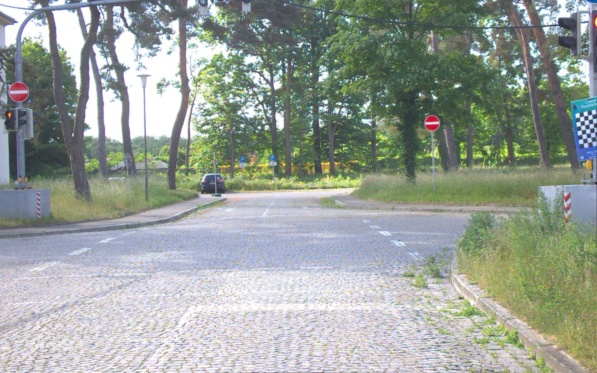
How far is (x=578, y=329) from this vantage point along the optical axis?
8.66 metres

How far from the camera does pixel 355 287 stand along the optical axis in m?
13.5

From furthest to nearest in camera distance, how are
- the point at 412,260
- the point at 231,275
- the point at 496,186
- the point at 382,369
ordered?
1. the point at 496,186
2. the point at 412,260
3. the point at 231,275
4. the point at 382,369

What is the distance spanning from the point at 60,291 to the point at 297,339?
572 cm

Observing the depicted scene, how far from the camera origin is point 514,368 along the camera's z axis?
847cm

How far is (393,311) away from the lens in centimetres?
1129

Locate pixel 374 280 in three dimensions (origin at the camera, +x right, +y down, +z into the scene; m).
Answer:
(1.04, 1.30, 14.23)

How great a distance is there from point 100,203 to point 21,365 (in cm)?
2932

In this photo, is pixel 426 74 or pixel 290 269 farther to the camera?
pixel 426 74

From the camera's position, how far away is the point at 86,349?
9.14m

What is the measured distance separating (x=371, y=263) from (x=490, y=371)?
27.1ft

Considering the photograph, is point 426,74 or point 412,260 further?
point 426,74

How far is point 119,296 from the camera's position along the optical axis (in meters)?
13.2

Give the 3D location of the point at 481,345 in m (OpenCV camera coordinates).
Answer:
(1.61, 1.41, 9.26)

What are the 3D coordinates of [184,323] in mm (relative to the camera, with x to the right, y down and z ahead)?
(-1096, 1374, 10467)

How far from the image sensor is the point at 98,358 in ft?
28.6

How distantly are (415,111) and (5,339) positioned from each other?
36.3 metres

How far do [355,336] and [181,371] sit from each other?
6.95ft

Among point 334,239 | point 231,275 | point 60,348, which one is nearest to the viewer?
point 60,348

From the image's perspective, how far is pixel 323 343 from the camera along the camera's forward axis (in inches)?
363

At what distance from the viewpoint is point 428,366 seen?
8149mm

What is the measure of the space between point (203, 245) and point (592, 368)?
14.3m

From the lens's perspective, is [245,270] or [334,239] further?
[334,239]
